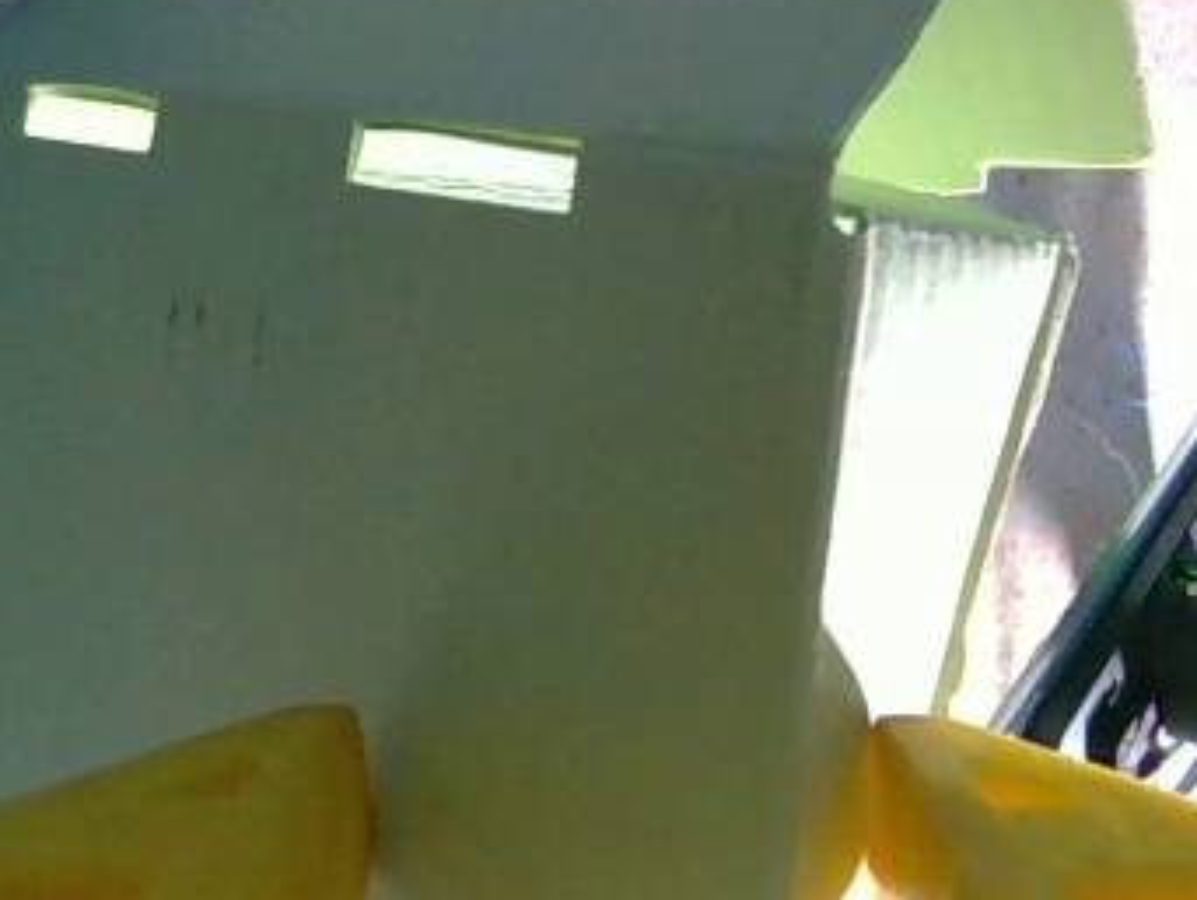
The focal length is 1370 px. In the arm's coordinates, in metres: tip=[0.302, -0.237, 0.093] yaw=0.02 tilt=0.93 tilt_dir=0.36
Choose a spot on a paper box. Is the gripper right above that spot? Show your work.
Paper box: at (467, 278)
Spot straight below the gripper: (606, 786)
Error right in the image ≈ -0.005 m
Error up in the image ≈ 0.035 m
Image right, in the arm's axes = (cos(yaw), sin(yaw)) = (cos(0.02), sin(0.02)) = (1.000, 0.020)
Image up, in the arm's axes = (-sin(yaw), cos(yaw)) = (-0.020, 1.000)
Move = error right * image right + error up * image up = -0.005 * (1.000, 0.020) + 0.035 * (-0.020, 1.000) = (-0.006, 0.035) m
Target = tip + move = (0.302, -0.237) + (-0.006, 0.035) = (0.296, -0.202) m
Distance to move = sqrt((-0.006)^2 + 0.035^2) = 0.036 m
Lined up (within 0.02 m)? 0.036 >= 0.02, so no
